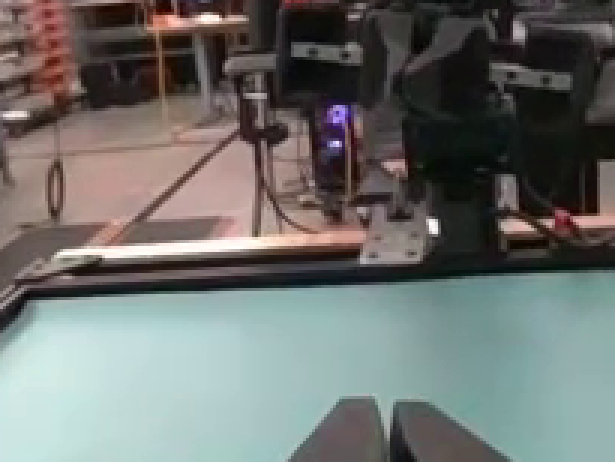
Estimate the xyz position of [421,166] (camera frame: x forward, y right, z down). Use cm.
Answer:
(81.4, 9.5, -5.3)

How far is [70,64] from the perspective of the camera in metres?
5.958

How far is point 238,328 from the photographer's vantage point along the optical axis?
78.6cm

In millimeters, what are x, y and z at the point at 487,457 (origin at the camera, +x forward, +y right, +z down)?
(89, 17, 21)

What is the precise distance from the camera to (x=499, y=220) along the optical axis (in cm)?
84.9

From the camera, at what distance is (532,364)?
667mm

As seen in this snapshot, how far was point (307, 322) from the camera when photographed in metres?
0.782

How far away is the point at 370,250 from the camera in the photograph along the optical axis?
86.8 centimetres

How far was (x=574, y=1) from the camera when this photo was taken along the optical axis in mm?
1536

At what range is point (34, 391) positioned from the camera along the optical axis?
0.721 meters

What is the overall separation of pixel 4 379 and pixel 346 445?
0.703m

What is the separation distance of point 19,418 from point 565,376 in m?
0.378

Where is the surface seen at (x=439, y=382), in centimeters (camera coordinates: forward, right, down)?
(65.7, 8.9, 10.3)

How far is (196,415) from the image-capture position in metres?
0.652
